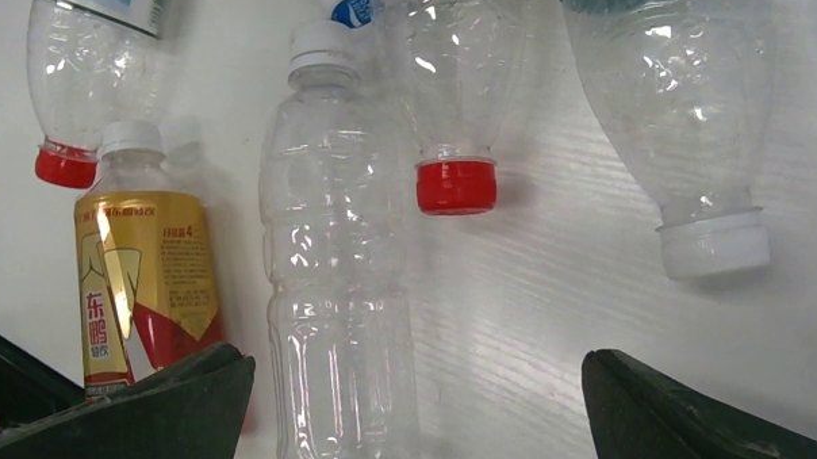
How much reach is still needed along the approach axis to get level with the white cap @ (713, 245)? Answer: ~5 centimetres
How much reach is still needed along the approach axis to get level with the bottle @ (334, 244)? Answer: ~9 centimetres
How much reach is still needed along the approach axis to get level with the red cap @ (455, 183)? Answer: ~9 centimetres
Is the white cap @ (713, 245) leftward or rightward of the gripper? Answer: right
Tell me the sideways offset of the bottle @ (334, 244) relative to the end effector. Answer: 4 centimetres to the left
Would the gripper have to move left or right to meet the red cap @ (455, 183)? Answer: right
